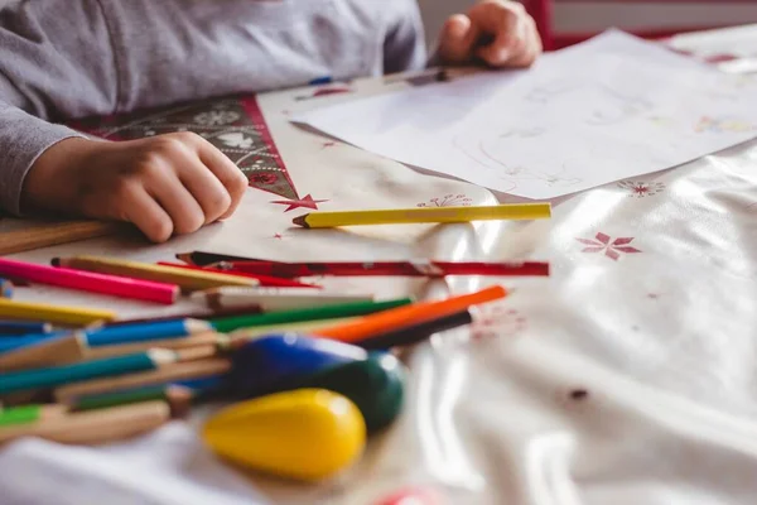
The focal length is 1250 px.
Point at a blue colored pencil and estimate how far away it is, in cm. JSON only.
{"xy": [145, 332], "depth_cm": 52.8}
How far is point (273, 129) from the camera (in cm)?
86.5
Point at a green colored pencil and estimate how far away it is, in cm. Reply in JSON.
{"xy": [307, 313], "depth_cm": 55.2}
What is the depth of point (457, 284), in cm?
61.2
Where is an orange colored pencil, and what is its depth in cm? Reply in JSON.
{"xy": [406, 316], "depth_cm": 55.0}
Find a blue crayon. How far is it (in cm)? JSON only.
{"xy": [285, 361], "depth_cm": 50.3}
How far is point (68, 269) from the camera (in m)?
0.613
